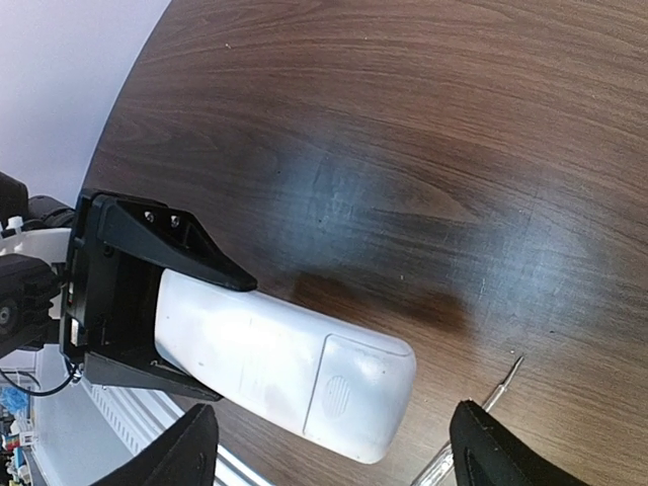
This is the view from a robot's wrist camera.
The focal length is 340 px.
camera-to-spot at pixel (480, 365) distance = 8 inches
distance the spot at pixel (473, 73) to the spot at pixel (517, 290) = 7 inches
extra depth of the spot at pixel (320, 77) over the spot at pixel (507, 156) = 3 inches
